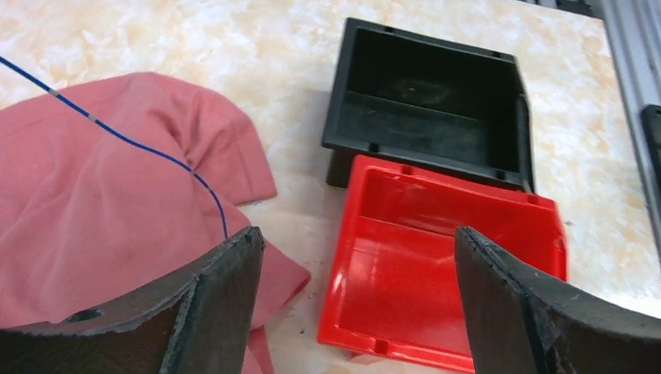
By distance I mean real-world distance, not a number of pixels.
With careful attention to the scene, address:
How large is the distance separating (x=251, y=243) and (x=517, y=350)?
8.4 cm

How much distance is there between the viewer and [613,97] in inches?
16.97

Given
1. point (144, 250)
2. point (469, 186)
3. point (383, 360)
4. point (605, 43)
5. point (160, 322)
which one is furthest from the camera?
point (605, 43)

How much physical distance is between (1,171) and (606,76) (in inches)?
22.67

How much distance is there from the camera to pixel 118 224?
26.0 cm

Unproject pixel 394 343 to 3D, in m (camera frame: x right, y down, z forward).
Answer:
(0.035, 0.085, 0.224)

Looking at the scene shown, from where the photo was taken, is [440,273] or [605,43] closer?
[440,273]

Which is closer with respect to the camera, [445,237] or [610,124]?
[445,237]

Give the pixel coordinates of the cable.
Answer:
[134,143]

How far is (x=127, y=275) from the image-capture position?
0.24m

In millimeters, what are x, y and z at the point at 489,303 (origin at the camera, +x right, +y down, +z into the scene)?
(42, 31, 107)

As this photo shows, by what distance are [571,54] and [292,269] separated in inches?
15.80

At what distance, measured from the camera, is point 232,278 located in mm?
118

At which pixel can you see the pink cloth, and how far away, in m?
(57, 194), 0.308 m

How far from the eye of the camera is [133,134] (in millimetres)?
289

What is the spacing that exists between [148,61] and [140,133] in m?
0.13

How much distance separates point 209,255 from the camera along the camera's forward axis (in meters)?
0.12

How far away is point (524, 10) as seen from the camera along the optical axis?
0.48 m

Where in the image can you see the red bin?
[443,194]

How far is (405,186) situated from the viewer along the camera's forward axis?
0.923 feet
